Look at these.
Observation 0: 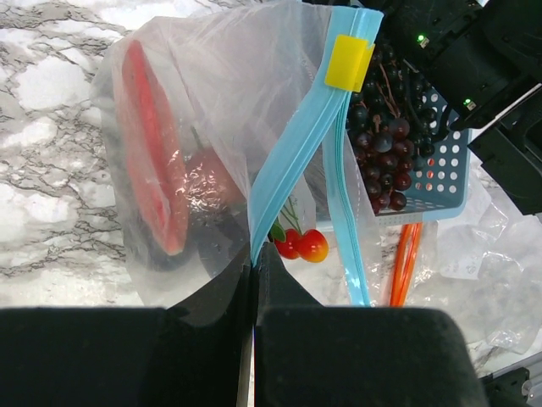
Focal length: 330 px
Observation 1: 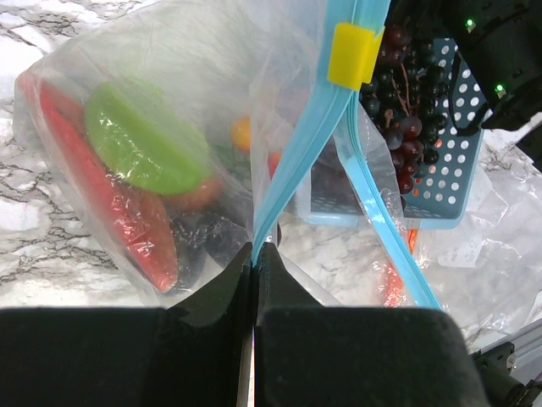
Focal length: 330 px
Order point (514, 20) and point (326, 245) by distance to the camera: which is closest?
point (514, 20)
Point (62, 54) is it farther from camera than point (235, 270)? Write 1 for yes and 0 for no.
1
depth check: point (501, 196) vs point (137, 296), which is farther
point (501, 196)
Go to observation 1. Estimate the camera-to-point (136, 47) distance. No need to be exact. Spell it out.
twenty-six centimetres
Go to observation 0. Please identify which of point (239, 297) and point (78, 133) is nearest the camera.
point (239, 297)
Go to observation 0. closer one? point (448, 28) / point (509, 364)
point (448, 28)
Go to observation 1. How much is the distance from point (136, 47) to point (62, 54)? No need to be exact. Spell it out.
five centimetres
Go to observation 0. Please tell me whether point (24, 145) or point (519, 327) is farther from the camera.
point (519, 327)
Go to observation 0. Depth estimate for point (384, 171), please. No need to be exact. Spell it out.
thirty-four centimetres
